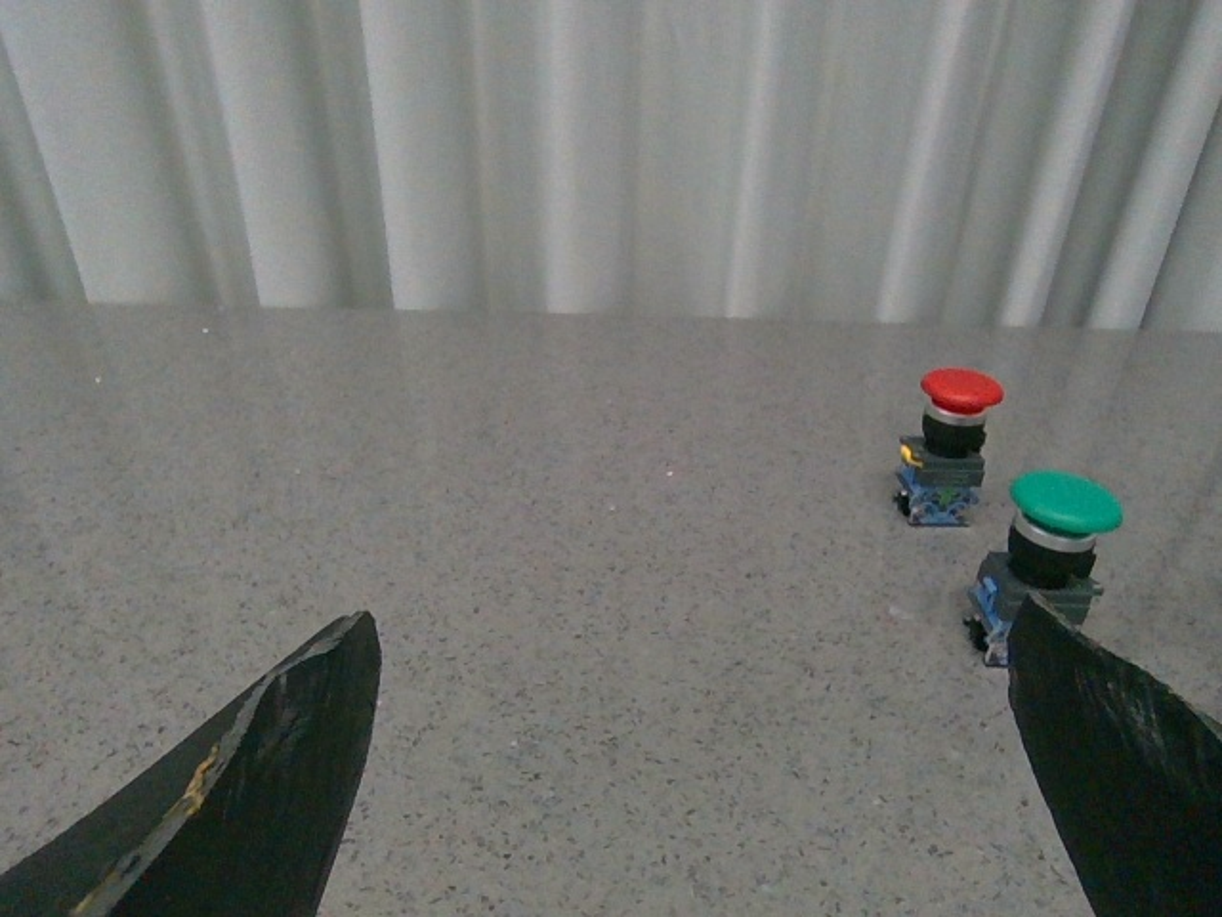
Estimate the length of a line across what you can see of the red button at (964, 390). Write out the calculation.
Actual span: about 3.7 cm
Edges: (925, 390), (1003, 390)
Apparent span = 1003 - 925 = 78 px
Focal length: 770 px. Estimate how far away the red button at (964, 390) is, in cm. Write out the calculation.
Depth = focal length * actual span / apparent span = 770 * 3.7 / 78 = 36.5 cm
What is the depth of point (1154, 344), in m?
0.648
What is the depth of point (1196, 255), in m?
0.657
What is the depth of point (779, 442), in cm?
47.8
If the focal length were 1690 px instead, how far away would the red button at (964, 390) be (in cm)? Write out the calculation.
Depth = focal length * actual span / apparent span = 1690 * 3.7 / 78 = 80.2 cm
